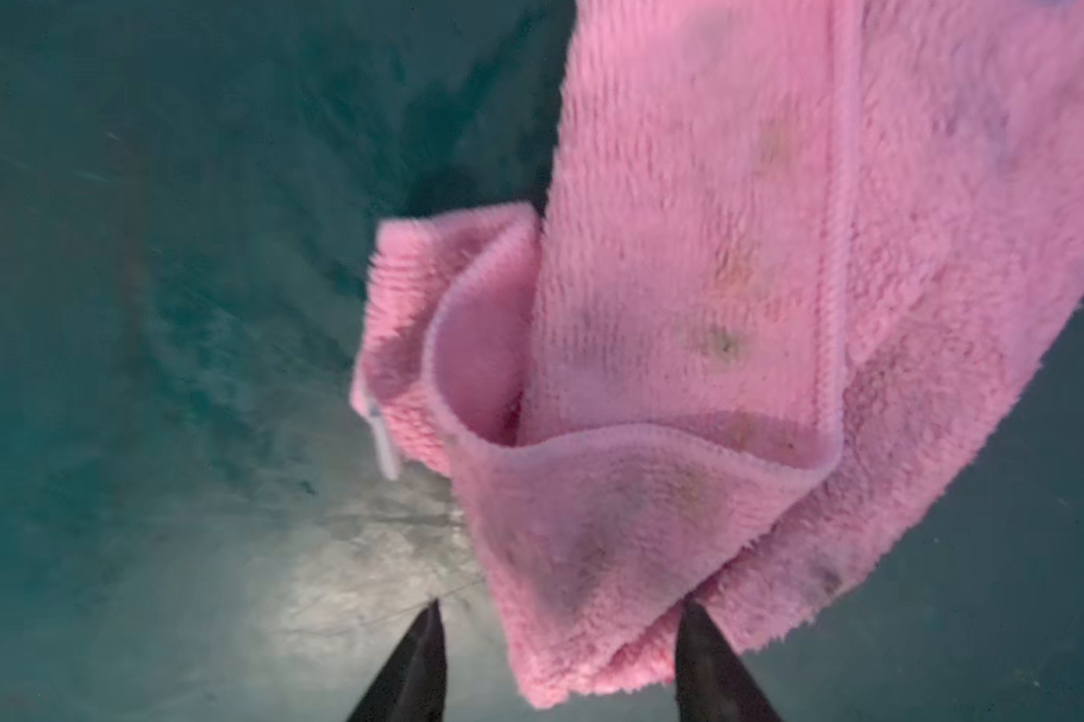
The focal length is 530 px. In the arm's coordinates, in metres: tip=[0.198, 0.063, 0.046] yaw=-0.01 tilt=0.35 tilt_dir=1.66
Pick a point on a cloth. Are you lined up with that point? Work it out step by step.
Cloth: pixel (733, 272)
Where the gripper would land: (553, 615)
Error right in the picture ≈ 0.034 m
Error up in the picture ≈ 0.062 m
Picture right, in the arm's axes = (cos(yaw), sin(yaw)) = (cos(-0.01), sin(-0.01)) = (1.000, -0.010)
Picture up, in the arm's axes = (-sin(yaw), cos(yaw)) = (0.010, 1.000)
Move = error right · picture right + error up · picture up = 0.034 · (1.000, -0.010) + 0.062 · (0.010, 1.000) = (0.035, 0.062) m
New position = tip + move = (0.198, 0.063) + (0.035, 0.062) = (0.233, 0.125) m
Length of the move = √(0.035² + 0.062²) = 0.071 m
Lined up (within 0.02 m)? 0.071 ≥ 0.02, so no
